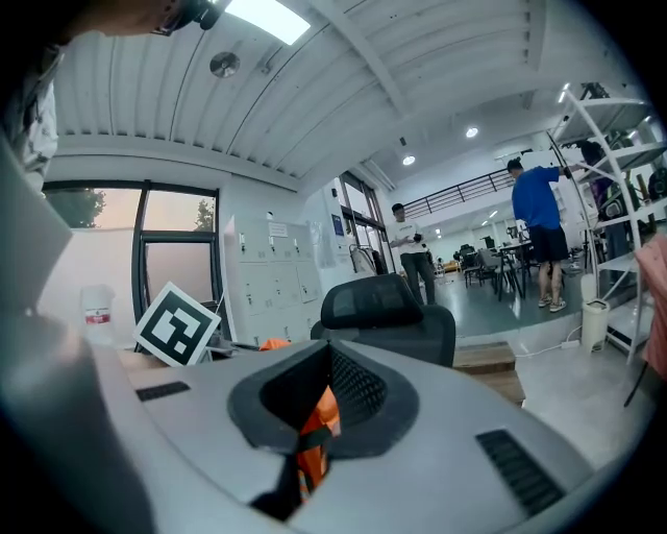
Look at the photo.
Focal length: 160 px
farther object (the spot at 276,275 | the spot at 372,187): The spot at 372,187
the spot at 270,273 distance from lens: 1.41 metres
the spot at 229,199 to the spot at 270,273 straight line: 1.15 metres
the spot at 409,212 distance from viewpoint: 5.21 metres
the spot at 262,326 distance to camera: 1.24 metres
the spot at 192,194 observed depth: 1.56 metres
